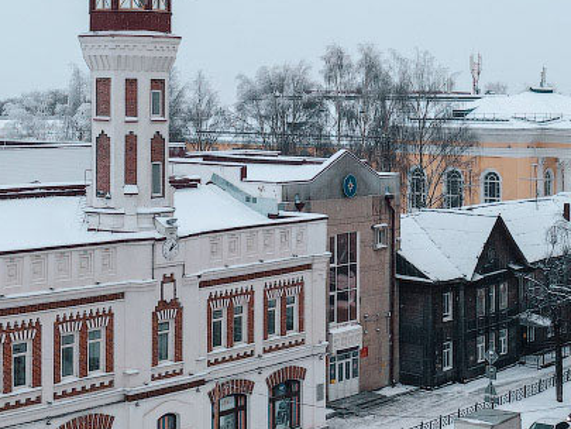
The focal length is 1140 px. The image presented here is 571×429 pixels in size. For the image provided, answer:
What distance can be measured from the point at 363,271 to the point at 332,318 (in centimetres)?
261

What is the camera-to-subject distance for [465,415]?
34.0m

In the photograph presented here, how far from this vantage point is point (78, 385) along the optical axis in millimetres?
30326

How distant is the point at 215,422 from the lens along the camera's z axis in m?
33.4

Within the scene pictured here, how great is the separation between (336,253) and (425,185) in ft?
114

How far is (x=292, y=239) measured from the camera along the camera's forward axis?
3758 centimetres

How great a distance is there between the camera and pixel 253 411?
36.0 metres

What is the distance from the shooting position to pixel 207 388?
34.0m

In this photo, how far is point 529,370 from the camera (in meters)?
49.5

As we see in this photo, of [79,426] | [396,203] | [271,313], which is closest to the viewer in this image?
[79,426]

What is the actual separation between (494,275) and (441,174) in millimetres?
31664

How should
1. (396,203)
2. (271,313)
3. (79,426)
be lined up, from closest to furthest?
1. (79,426)
2. (271,313)
3. (396,203)

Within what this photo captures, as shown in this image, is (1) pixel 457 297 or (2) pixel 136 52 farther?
(1) pixel 457 297

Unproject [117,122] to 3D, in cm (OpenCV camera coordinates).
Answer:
(-496, -273, 3331)

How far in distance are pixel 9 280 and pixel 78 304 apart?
2383 millimetres

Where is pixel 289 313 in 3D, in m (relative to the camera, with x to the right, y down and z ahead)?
(0.12, 3.27, 37.56)

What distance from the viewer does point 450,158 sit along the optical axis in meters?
78.6

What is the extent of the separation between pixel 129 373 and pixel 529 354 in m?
25.3

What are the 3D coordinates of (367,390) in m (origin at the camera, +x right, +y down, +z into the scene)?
(3.13, 6.76, 44.19)

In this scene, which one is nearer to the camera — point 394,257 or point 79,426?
point 79,426

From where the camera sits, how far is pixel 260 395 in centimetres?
3612

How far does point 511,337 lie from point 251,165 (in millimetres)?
14694
